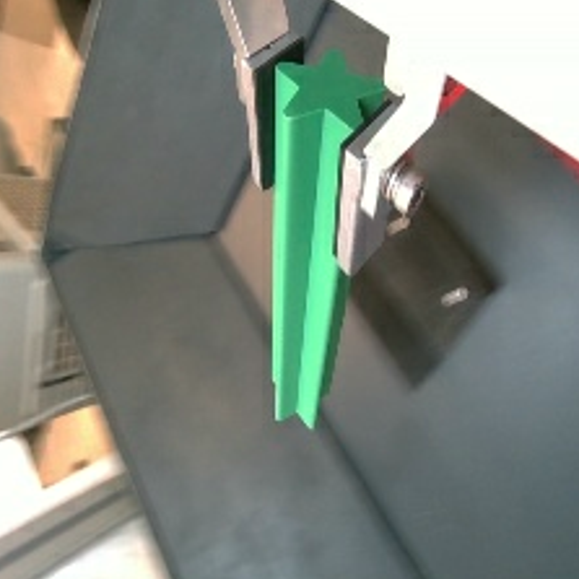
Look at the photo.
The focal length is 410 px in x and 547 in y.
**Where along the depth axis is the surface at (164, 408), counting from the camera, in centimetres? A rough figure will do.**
49

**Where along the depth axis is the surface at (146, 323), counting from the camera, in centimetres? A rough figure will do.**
53

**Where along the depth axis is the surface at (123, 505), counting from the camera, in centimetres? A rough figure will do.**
50

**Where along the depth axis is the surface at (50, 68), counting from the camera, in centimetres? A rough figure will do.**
255

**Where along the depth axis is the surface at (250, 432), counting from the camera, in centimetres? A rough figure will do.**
48

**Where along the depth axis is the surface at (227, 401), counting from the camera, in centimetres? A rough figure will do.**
49

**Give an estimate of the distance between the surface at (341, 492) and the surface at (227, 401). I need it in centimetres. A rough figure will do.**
15

